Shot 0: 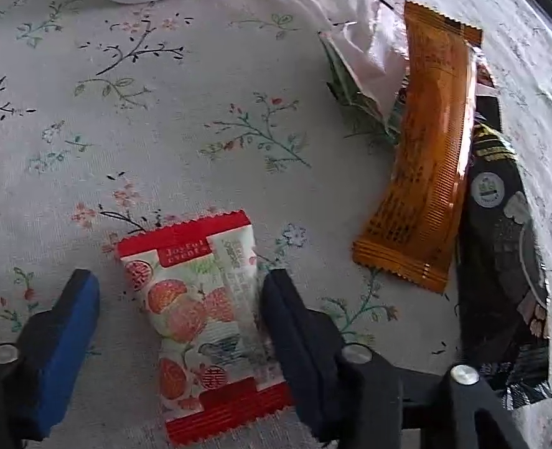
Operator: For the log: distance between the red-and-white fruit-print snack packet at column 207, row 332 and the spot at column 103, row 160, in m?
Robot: Estimated: 0.080m.
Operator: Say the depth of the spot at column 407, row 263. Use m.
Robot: Approximately 0.145m.
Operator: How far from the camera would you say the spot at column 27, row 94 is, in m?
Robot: Depth: 0.143m.
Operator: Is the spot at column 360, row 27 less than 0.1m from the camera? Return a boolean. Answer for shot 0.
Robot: false
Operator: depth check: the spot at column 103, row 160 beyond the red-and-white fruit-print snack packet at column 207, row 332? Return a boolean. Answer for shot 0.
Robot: true
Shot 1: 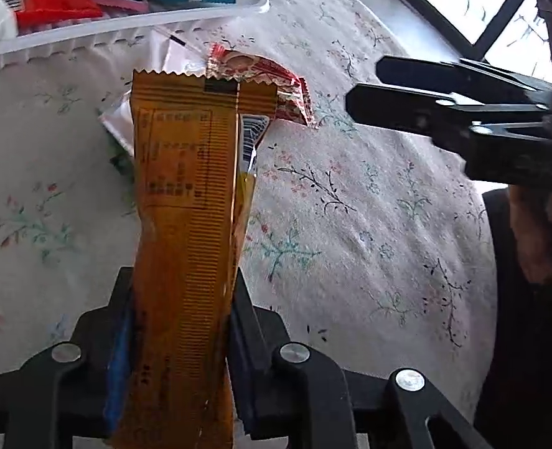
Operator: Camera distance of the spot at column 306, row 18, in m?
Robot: 0.311m.
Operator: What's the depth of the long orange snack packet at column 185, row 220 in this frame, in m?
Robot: I'd say 0.097m.
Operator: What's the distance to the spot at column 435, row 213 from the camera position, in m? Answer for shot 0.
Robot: Somewhere near 0.142m.
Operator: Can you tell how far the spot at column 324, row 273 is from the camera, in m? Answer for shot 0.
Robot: It's about 0.142m away.
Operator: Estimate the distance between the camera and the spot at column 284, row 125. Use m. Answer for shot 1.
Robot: Approximately 0.224m.
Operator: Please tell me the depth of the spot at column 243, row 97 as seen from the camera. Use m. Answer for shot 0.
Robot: Roughly 0.168m from the viewpoint.
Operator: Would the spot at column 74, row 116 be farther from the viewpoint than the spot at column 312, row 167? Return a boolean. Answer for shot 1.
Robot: false
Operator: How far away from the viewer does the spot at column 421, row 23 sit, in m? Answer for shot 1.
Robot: Approximately 1.950m.
